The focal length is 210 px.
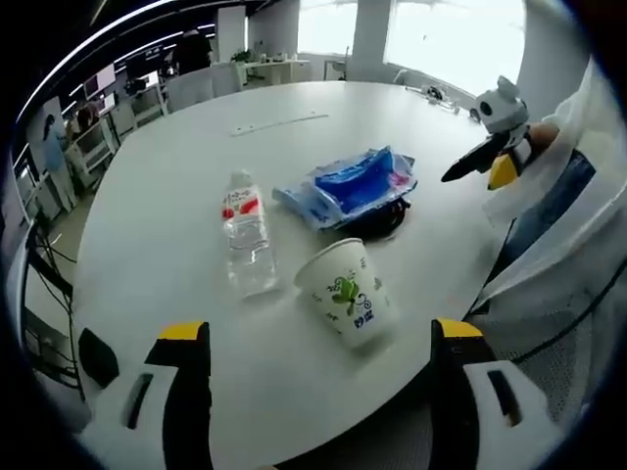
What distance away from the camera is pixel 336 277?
0.159 meters

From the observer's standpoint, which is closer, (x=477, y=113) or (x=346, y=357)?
(x=346, y=357)

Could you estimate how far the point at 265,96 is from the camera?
27.95 inches

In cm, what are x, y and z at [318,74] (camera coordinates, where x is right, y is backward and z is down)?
(-3.6, -280.4, -272.5)

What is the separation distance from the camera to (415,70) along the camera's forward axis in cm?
172.0

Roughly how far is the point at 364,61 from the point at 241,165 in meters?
3.010

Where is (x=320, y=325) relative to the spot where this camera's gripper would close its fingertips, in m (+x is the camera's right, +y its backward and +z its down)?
(0.002, -0.066, 0.042)

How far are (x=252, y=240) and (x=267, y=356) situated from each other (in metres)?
0.116

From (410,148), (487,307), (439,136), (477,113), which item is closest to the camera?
(487,307)

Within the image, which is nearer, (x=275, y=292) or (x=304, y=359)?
(x=304, y=359)

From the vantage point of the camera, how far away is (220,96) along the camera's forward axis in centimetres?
90.2

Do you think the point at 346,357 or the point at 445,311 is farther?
the point at 445,311

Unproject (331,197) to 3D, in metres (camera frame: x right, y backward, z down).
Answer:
(0.012, -0.235, -0.041)

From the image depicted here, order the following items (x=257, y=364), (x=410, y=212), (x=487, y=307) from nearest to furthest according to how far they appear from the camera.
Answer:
(x=257, y=364) → (x=487, y=307) → (x=410, y=212)

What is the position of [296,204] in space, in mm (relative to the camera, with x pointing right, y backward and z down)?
(-31, -253, -36)

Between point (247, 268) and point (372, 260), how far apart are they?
144 mm

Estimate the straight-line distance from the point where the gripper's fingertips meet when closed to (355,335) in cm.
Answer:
5.7

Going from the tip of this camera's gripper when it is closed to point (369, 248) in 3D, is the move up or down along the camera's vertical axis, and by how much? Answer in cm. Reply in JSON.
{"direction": "up", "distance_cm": 3.1}

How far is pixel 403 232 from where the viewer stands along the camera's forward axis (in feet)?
0.898

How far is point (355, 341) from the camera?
15.8 cm

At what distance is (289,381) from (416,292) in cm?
16.9

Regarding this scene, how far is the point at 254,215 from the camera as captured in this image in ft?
0.679

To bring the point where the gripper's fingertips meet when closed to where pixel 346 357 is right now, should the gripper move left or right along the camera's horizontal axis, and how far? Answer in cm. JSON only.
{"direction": "right", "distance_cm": 2.7}

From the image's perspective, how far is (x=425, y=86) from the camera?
1.310 m

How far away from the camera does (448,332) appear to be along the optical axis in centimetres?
8.1

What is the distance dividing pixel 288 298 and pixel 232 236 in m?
0.086

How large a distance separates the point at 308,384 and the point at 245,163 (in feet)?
1.209
